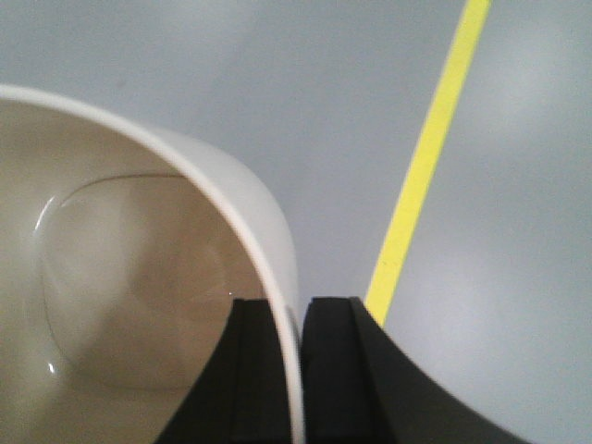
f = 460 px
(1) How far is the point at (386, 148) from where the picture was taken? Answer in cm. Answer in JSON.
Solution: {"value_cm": 121.1}
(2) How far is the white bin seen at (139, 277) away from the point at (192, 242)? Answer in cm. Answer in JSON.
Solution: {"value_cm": 3.3}
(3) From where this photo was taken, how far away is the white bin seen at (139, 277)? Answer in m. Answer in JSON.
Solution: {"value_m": 0.211}
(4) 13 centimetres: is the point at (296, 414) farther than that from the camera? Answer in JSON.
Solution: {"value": false}
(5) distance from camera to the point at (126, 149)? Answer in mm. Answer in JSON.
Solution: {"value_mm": 167}
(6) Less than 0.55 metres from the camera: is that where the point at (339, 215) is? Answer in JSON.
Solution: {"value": false}
